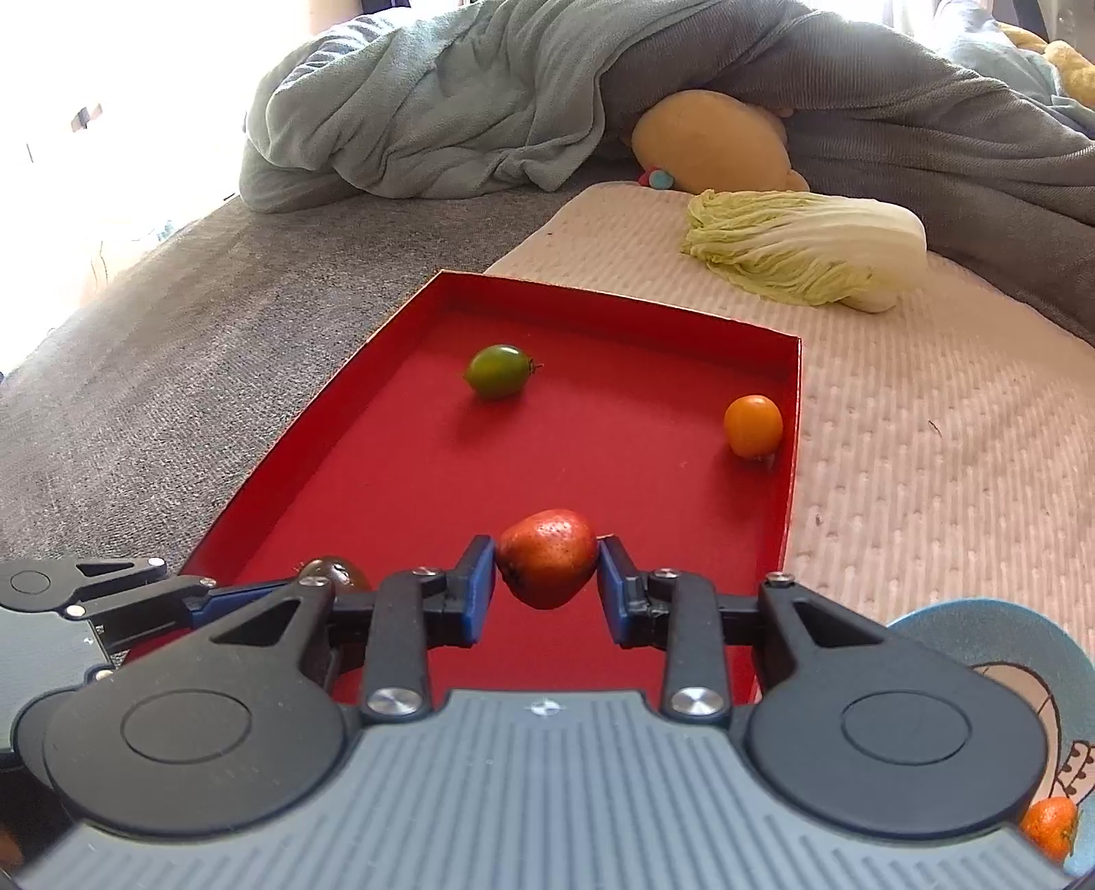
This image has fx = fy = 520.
The estimated width of the green tomato at (499, 369) is 0.03 m.
The estimated width of the red fruit at (545, 557) is 0.03 m.
Of the green tomato at (499, 369) and the red fruit at (545, 557), the one in front from the camera's view is the red fruit.
